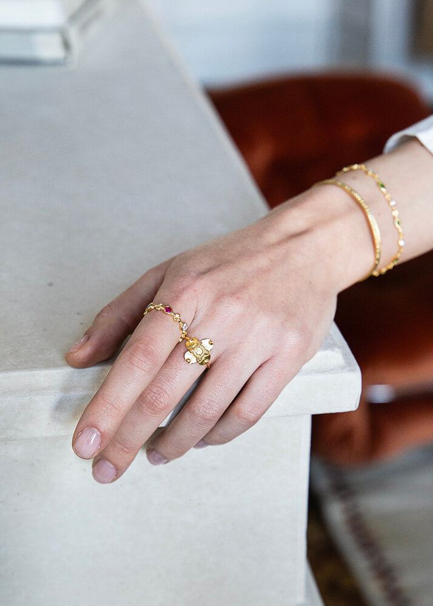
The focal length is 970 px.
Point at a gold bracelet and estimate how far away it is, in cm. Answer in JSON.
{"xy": [393, 211], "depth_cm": 51.9}
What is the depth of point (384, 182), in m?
0.526
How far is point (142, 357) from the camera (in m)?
0.413
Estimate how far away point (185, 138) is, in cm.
64.3
